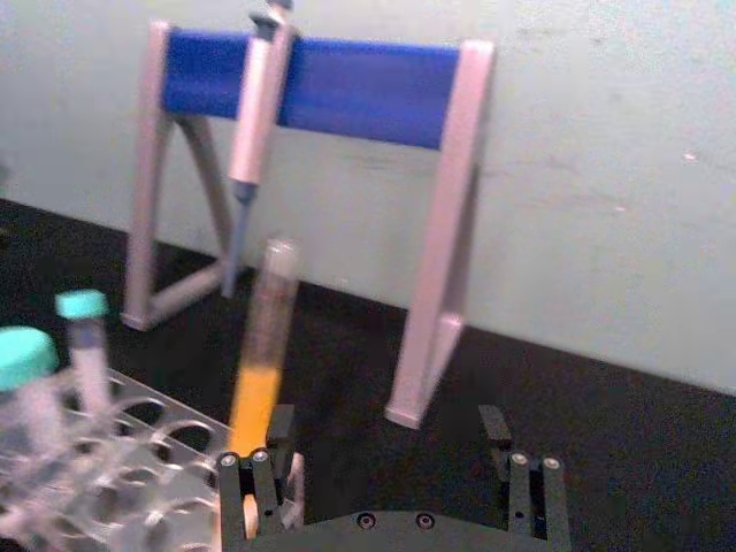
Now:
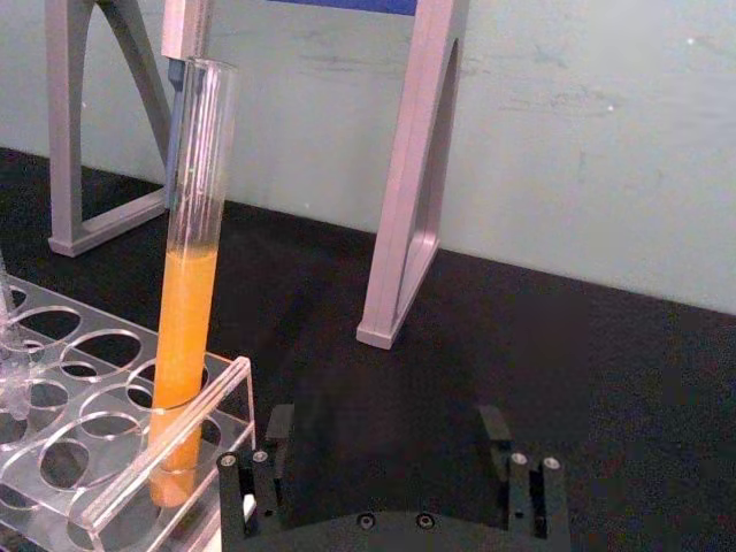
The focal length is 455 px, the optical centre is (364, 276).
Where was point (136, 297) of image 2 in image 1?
[197, 371]
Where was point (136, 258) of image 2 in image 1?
[196, 332]
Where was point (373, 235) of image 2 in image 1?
[404, 311]
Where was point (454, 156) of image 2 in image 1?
[478, 245]
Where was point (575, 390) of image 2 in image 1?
[585, 474]
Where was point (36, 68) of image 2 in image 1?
[117, 158]
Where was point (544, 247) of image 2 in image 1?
[563, 327]
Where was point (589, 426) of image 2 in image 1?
[596, 511]
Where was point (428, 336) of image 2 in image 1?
[451, 415]
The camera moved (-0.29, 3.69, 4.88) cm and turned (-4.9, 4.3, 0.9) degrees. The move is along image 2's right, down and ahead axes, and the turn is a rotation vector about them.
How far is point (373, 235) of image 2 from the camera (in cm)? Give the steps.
In image 1: (404, 311)
Lens distortion: small
With the camera's turn undone = (404, 311) rotated by (4.9, -4.3, -0.9) degrees = (370, 272)
Disparity in y = 272 - 235 = 37 px
Pixels from centre = 272 - 276 = -4 px
Depth = (focal length * move down - pixels from centre * move ahead) / disparity = (455 * 3.69 - (-4) * 4.88) / 37 = (1678.95 - (-19.52)) / 37 = 1698.47 / 37 = 45.9 cm
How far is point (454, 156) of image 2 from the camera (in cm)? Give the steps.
In image 1: (478, 245)
Lens distortion: small
With the camera's turn undone = (478, 245) rotated by (4.9, -4.3, -0.9) degrees = (442, 205)
Disparity in y = 205 - 156 = 49 px
Pixels from centre = 205 - 276 = -71 px
Depth = (focal length * move down - pixels from centre * move ahead) / disparity = (455 * 3.69 - (-71) * 4.88) / 49 = (1678.95 - (-346.48)) / 49 = 2025.43 / 49 = 41.3 cm
